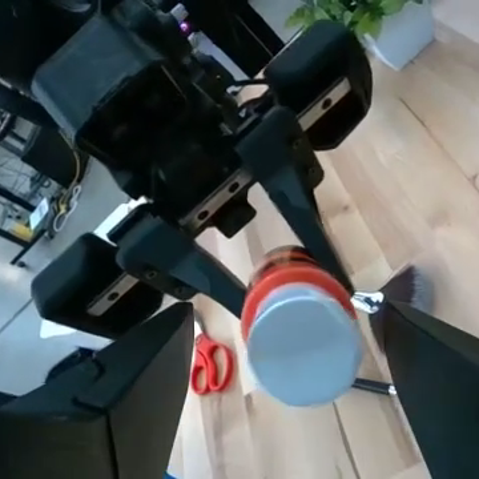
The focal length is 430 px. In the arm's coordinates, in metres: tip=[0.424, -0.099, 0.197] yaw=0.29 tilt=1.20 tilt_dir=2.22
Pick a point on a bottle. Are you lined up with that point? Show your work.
Bottle: at (302, 337)
Where the gripper would land if it went straight down: (291, 318)
Gap right in the image ≈ 0.004 m
Gap up in the image ≈ -0.007 m
Image right, in the arm's axes = (cos(yaw), sin(yaw)) = (cos(0.29), sin(0.29)) = (0.958, 0.286)
Image up, in the arm's axes = (-sin(yaw), cos(yaw)) = (-0.286, 0.958)
Move = gap right × image right + gap up × image up = 0.004 × (0.958, 0.286) + (-0.007) × (-0.286, 0.958) = (0.006, -0.006) m
Target = tip + move = (0.424, -0.099) + (0.006, -0.006) = (0.430, -0.105) m
Length of the move = √(0.006² + (-0.006)²) = 0.008 m
Lined up (within 0.02 m)? 0.008 < 0.02, so yes
